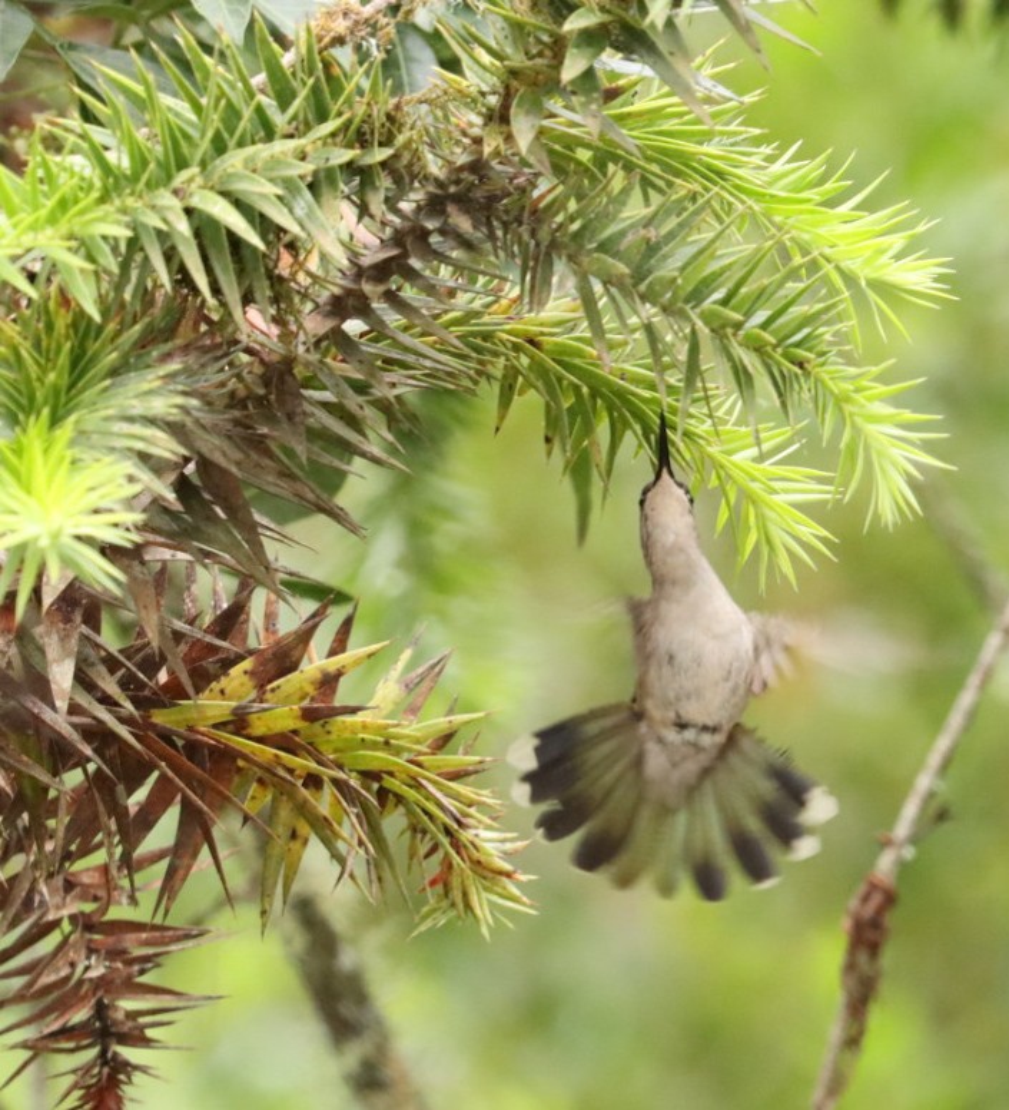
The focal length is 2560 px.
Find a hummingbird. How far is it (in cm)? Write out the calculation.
Location: (680, 734)
Endpoints: (663, 416), (671, 893)
Apparent size = sqrt((671 - 663)**2 + (893 - 416)**2) = 477 px
Actual size ~ 9.8 cm
Depth = focal length * actual size / apparent size = 2560 * 9.8 / 477 = 52.6 cm
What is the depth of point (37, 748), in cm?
32.7
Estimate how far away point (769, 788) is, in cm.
53.9
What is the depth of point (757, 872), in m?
0.531
